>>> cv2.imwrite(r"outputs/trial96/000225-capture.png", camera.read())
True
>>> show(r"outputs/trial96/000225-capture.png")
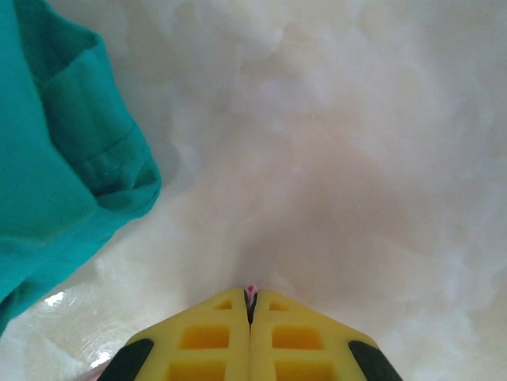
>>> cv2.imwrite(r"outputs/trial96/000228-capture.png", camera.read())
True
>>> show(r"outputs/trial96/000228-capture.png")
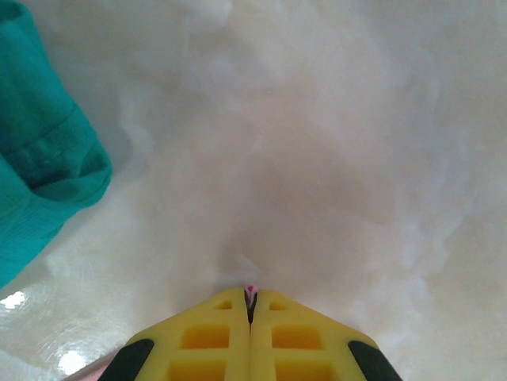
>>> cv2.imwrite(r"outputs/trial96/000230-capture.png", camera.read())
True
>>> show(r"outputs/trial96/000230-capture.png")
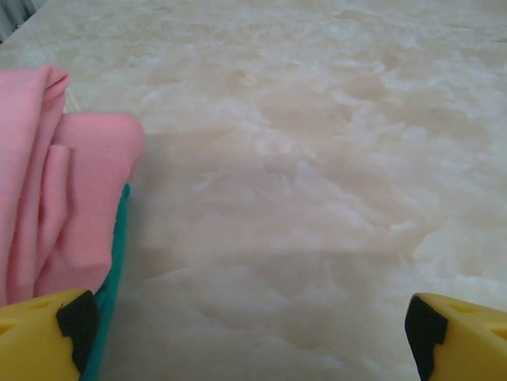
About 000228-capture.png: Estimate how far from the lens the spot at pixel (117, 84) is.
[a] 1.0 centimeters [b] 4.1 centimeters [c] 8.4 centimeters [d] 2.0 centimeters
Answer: [c]
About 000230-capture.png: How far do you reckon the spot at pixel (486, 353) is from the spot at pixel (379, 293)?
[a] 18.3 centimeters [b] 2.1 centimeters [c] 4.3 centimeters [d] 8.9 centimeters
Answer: [d]
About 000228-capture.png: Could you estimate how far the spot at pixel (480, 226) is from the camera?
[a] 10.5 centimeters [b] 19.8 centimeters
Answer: [a]
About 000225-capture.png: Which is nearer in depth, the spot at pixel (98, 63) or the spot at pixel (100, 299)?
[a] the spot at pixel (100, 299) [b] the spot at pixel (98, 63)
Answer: [b]
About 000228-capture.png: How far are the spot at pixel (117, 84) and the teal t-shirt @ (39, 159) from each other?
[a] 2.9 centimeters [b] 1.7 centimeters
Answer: [a]
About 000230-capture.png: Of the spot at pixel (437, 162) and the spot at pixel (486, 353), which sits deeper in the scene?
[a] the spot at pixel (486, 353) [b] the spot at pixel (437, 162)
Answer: [b]
